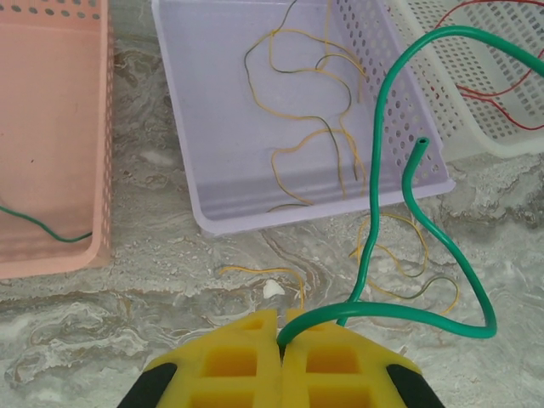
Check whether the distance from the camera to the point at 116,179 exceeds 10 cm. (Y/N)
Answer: Y
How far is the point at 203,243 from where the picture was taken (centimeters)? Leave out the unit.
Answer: 32.9
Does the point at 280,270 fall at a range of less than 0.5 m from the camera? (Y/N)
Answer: Y
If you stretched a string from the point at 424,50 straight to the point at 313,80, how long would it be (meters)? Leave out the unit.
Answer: 0.135
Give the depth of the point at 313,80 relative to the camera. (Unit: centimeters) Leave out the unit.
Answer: 42.6
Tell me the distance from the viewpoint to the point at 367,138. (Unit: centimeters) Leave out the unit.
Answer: 41.6
